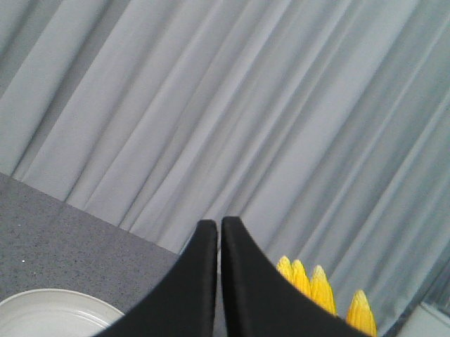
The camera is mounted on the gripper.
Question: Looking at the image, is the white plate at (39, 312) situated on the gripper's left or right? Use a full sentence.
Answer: In this image, the white plate at (39, 312) sits on the gripper's left.

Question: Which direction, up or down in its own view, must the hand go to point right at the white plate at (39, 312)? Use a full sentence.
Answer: In image space, the end effector points at the white plate at (39, 312) after moving down.

